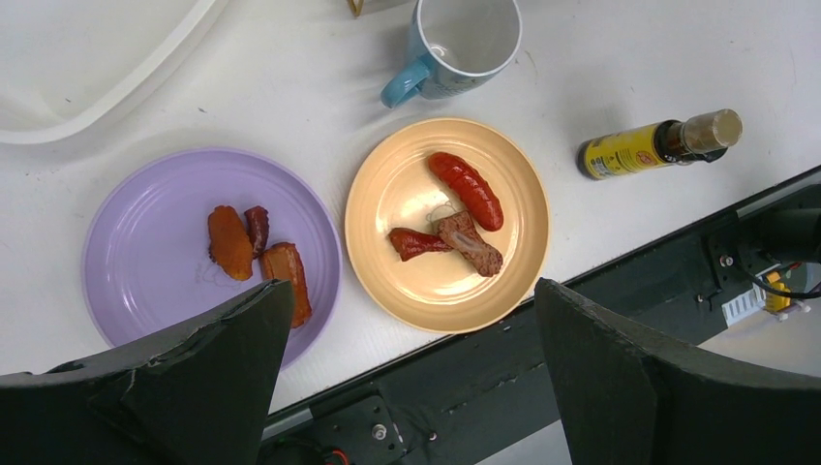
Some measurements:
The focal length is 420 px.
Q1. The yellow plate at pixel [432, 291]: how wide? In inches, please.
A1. ~7.8 in

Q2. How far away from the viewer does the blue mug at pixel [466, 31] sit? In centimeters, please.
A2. ~36.6 cm

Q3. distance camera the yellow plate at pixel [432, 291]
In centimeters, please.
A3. ~40.2 cm

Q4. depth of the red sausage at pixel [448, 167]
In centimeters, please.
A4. ~38.7 cm

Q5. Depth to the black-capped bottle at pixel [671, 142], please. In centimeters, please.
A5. ~33.8 cm

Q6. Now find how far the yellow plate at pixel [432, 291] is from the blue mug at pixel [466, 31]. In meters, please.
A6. ~0.236 m

